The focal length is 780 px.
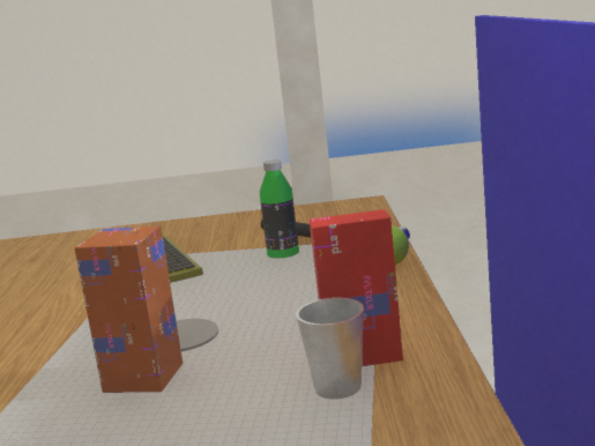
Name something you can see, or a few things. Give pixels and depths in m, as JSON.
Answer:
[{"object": "bottle", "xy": [277, 213], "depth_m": 1.315}, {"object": "cup", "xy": [333, 344], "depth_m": 0.829}, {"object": "box", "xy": [129, 309], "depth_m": 0.896}]

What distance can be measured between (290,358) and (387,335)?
129 millimetres

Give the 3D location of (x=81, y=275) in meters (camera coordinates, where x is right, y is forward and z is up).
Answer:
(-0.244, 0.896, -0.059)

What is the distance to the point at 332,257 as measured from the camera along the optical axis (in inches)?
34.70

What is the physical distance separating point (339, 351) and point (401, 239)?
1.352 ft

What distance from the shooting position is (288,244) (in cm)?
133.3

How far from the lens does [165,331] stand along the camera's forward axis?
938mm

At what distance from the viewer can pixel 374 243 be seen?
0.881 m

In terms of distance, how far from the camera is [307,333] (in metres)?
0.836

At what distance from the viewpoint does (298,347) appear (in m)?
0.993

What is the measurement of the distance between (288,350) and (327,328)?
178 mm

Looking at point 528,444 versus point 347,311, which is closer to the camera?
point 347,311

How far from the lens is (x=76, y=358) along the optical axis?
3.412 feet

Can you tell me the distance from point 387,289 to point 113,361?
0.328 metres

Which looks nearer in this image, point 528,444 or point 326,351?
point 326,351

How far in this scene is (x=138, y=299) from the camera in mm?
890

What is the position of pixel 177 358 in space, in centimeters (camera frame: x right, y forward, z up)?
(-14.7, 96.9, -16.6)
